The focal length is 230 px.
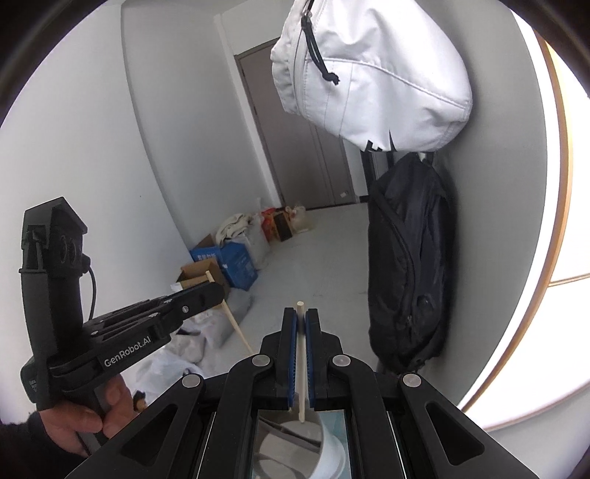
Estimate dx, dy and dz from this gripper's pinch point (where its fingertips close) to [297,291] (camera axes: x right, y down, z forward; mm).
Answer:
(-25, 171, 1214)

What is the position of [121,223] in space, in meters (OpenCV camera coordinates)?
(-0.917, -0.167, 0.883)

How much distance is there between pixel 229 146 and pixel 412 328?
203.5 cm

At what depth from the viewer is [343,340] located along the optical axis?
950mm

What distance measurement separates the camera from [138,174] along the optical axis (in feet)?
3.159

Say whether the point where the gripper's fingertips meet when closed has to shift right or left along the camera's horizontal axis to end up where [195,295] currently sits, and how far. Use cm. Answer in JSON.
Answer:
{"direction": "left", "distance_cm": 8.3}

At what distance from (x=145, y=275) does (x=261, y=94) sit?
2.071 metres

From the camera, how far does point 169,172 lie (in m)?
1.203

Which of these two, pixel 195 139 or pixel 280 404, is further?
pixel 195 139

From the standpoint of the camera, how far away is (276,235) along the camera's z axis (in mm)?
2002

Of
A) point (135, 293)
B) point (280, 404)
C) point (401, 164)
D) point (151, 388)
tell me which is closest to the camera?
point (280, 404)

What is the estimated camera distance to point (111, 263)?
81.9cm

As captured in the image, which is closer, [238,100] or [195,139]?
[195,139]

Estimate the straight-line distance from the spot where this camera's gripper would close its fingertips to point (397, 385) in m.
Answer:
0.072

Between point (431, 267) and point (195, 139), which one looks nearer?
point (431, 267)

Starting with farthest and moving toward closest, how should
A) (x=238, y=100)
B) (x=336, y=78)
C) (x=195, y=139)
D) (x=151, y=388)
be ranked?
(x=238, y=100)
(x=195, y=139)
(x=151, y=388)
(x=336, y=78)

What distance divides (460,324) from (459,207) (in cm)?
18.4

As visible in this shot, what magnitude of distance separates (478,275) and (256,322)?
3.730ft

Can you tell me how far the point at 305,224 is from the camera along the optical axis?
2.044 metres

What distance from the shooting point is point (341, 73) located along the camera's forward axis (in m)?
0.167

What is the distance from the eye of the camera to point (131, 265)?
0.930 metres

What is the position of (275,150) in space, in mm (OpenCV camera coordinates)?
(-288, -1145, 2273)

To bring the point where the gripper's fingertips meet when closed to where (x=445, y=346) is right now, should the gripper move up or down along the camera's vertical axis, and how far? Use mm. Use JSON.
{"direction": "down", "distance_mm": 152}

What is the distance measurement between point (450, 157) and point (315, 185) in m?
2.234

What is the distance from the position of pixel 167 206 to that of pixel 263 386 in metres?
1.429

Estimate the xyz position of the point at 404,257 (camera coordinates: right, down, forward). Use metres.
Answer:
(0.141, 0.002, 0.291)

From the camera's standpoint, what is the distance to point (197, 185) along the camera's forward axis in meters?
1.459
